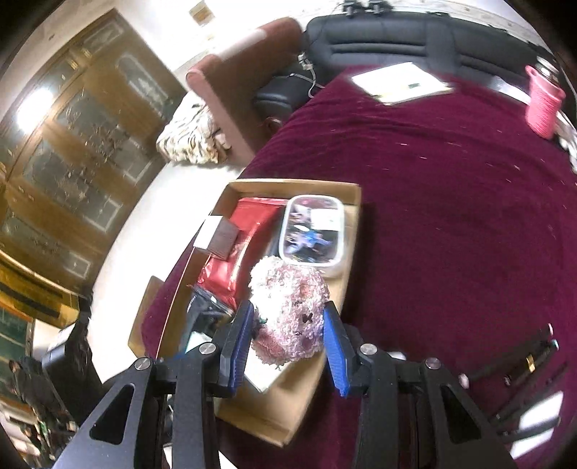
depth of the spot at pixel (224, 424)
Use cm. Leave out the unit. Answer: 20.6
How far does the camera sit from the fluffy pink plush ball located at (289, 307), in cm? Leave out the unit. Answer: 10.1
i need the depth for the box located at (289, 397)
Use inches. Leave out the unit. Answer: 7.9
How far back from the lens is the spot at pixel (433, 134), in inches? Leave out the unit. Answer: 10.6
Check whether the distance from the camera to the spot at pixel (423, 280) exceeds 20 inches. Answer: no
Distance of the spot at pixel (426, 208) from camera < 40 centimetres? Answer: yes
